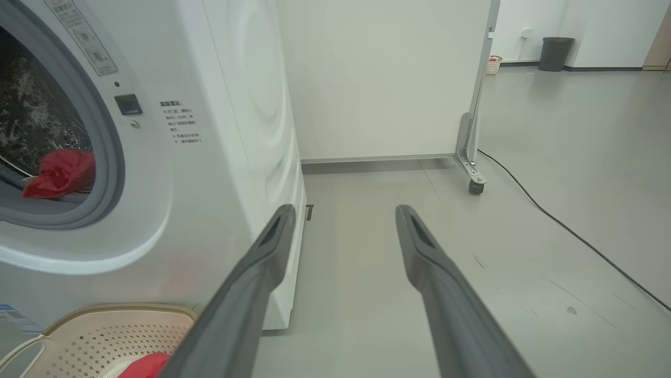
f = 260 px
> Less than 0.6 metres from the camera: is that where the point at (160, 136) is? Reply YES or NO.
YES
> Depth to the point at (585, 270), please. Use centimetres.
That's 57.9 centimetres.
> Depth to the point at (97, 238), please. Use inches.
Roughly 14.2 inches from the viewpoint.
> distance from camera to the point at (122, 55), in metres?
I'd say 0.232 metres.
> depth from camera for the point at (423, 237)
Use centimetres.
It's 10.4 centimetres away.
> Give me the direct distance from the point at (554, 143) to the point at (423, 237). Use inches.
I get 57.3 inches.
